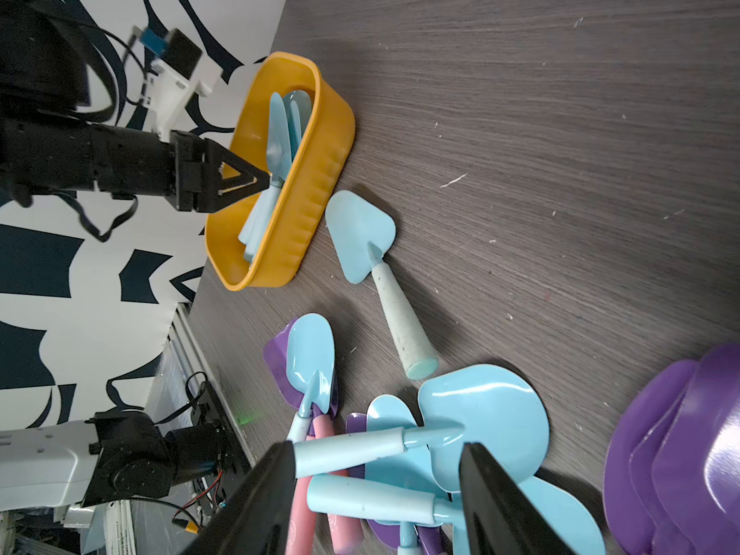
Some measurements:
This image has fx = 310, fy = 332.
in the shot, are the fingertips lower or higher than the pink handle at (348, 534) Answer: Higher.
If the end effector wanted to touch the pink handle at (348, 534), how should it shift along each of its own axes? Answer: 1.1 inches to the left, 7.5 inches down, 2.9 inches forward.
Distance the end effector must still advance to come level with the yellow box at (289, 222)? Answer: 10.0 inches.
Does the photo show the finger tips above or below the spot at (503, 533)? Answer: Above.
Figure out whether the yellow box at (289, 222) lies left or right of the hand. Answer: Left.
